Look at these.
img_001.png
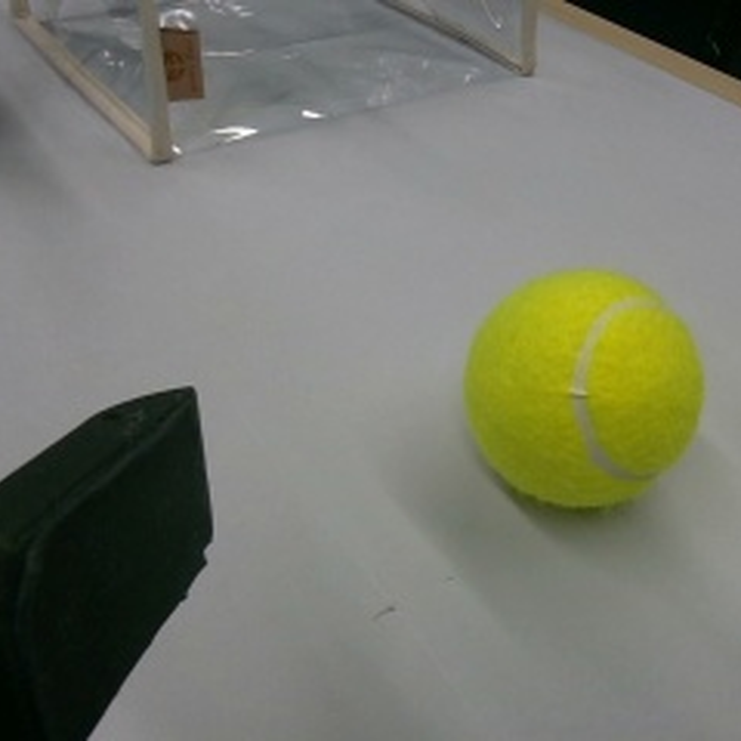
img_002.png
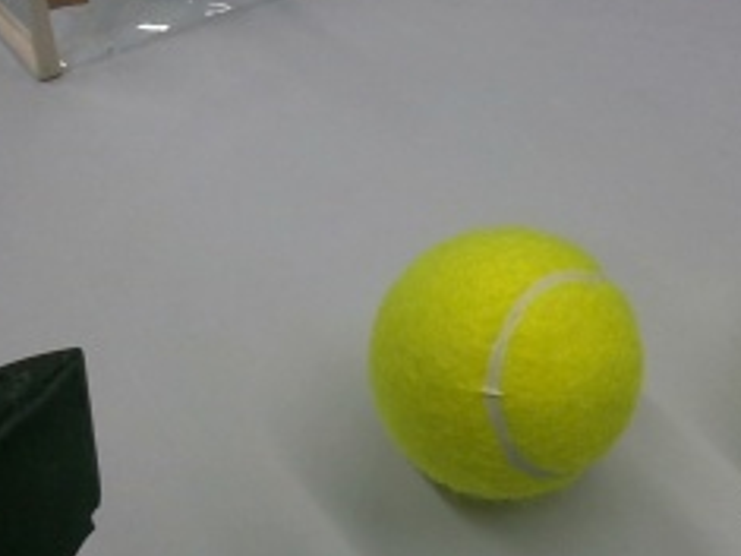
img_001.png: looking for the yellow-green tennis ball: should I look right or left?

right

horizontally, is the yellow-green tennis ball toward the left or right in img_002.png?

right

